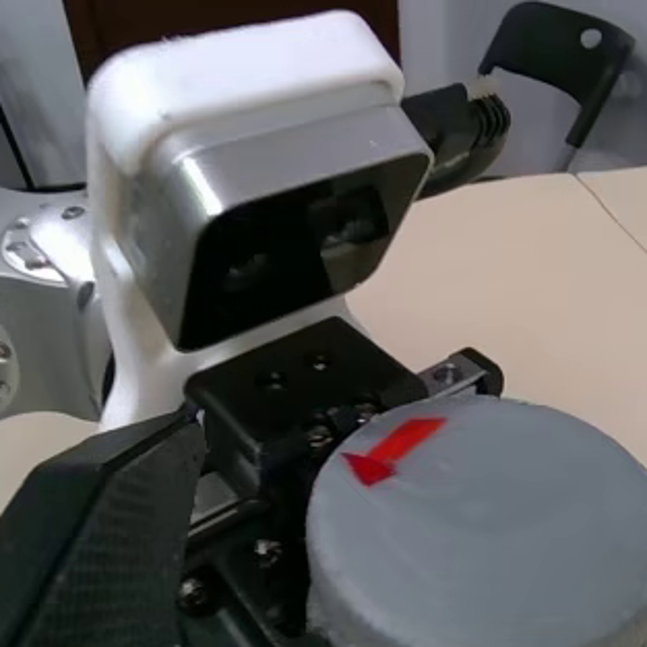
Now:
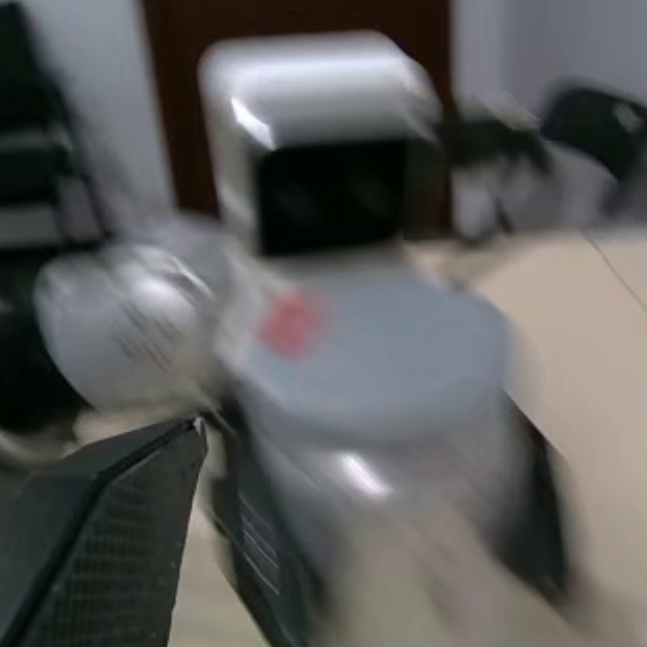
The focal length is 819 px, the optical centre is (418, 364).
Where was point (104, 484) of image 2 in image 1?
on the gripper
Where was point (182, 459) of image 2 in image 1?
on the gripper
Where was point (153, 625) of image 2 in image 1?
on the gripper
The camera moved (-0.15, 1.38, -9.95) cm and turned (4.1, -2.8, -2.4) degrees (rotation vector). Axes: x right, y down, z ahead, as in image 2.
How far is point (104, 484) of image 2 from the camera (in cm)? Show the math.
Same point in image 1: it moves with the camera, so can't triangulate
Depth ≈ 7.5 cm
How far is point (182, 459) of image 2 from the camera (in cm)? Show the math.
Same point in image 1: it moves with the camera, so can't triangulate
Depth ≈ 9.7 cm
